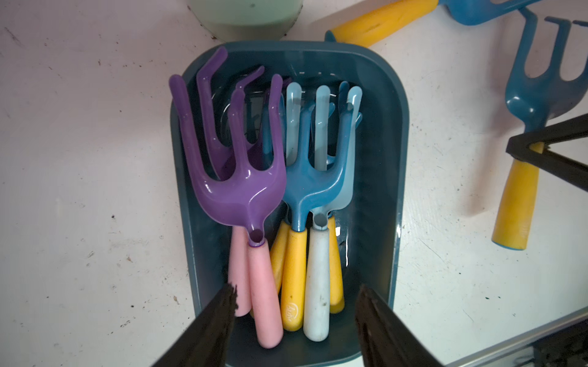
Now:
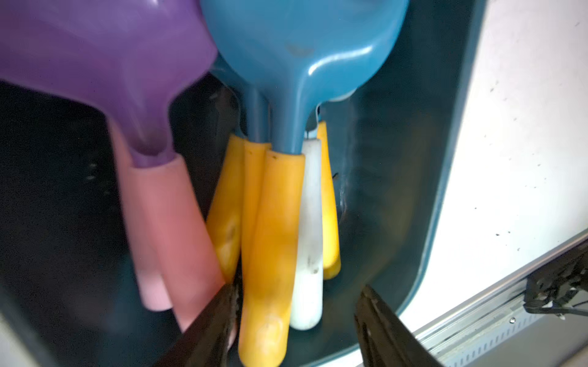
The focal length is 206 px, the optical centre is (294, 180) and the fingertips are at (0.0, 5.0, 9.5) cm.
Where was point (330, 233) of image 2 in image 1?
[336, 283]
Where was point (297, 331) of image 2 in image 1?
[311, 341]
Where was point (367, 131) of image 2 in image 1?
[360, 218]
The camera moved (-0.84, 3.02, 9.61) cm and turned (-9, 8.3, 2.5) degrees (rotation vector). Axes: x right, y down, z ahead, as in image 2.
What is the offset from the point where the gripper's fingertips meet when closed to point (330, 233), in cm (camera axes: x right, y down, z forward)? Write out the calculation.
Match in image 1: (336, 283)
Lens distortion: small
Corrected for the turn = (336, 283) rotated by (9, -8.3, -2.5) degrees = (307, 243)
Shift in x = 307 − 330 = -23 px
Pixels from centre = 307 − 294 = 13 px
Depth = (focal length × move right − pixels from centre × move ahead) / shift = (206 × (-0.84) − 13 × 9.61) / (-23) = (-173.04 − 124.93) / (-23) = -297.97 / (-23) = 13.0 cm
Right of the camera ≈ 2.3 cm
Down from the camera ≈ 3.1 cm
From the fingertips = (right, down, depth) − fingertips = (2.3, 3.1, 13.0) − (0.0, 5.0, 9.5) = (2.3, -1.9, 3.5) cm
Between the fingers? no
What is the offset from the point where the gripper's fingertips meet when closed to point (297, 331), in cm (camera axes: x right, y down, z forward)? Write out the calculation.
Match in image 1: (311, 341)
Lens distortion: small, but non-square pixels can throw off triangulation
Depth ≈ 12.4 cm
Right of the camera ≈ 0.2 cm
Down from the camera ≈ 8.5 cm
From the fingertips = (right, down, depth) − fingertips = (0.2, 8.5, 12.4) − (0.0, 5.0, 9.5) = (0.2, 3.5, 2.9) cm
Between the fingers? no
